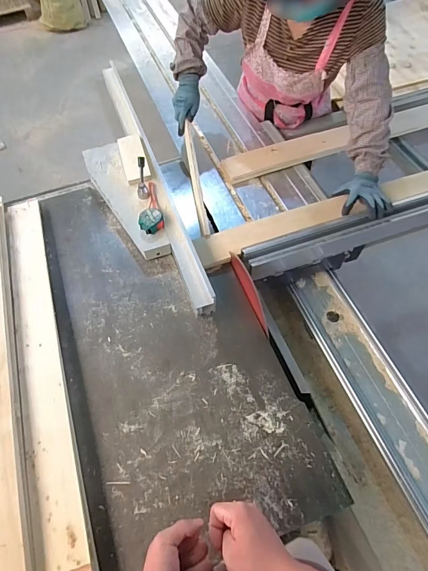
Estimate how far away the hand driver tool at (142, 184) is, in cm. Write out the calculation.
Edges: (139, 156), (144, 200)
Physical span across the view ~ 12.4 cm
Span in pixels = sqrt((144 - 139)**2 + (200 - 156)**2) = 44 px
Focal length ~ 350 px
Distance from the camera = focal length * physical span / span in pixels = 350 * 12.4 / 44 = 98.6 cm
